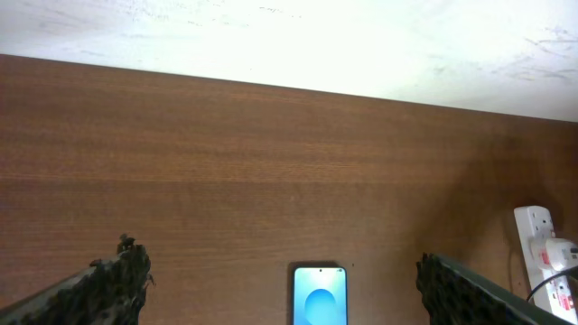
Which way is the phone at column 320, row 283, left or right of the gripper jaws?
right

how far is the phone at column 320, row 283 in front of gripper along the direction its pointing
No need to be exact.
0.20 metres

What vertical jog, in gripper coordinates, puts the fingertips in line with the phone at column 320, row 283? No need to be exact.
0.24 metres down

